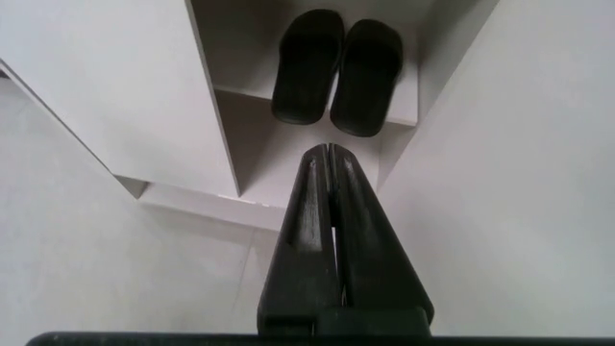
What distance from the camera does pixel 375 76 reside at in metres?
0.44

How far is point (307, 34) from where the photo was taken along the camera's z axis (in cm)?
45.3

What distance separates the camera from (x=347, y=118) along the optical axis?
0.44 m

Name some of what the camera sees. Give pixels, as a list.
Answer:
- open door (520,192)
